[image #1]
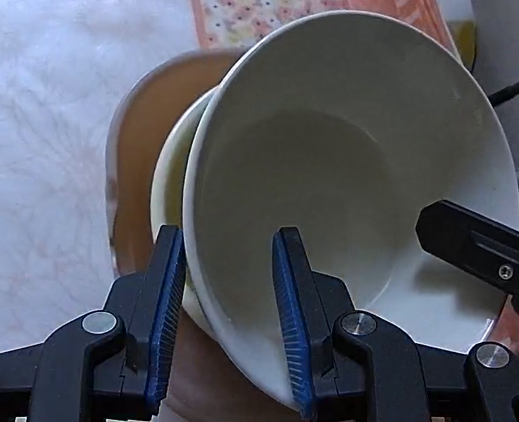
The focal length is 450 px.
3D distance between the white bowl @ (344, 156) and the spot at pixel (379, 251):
0.043 m.
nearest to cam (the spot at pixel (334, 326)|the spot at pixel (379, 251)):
The spot at pixel (334, 326).
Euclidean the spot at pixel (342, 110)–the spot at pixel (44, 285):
0.168 m.
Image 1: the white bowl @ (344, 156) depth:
0.170 m.
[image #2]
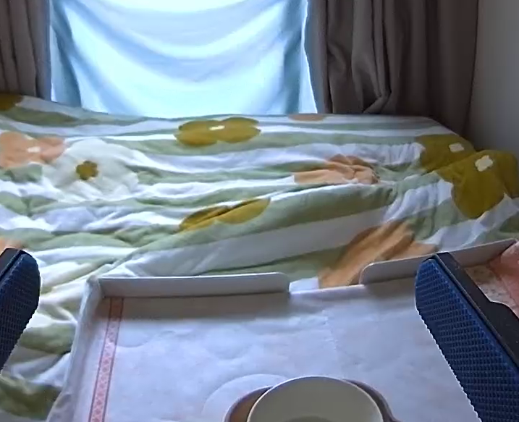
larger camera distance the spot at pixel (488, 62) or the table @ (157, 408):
The spot at pixel (488, 62).
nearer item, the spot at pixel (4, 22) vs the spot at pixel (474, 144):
The spot at pixel (4, 22).
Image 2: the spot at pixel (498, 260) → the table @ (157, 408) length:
0.608 m.
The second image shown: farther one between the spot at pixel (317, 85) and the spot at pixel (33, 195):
The spot at pixel (317, 85).
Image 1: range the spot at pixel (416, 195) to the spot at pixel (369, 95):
0.046 m.
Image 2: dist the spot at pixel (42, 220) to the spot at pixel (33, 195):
0.122 m.
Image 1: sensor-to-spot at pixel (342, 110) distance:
0.164 m.
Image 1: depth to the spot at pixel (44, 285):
0.209 m.
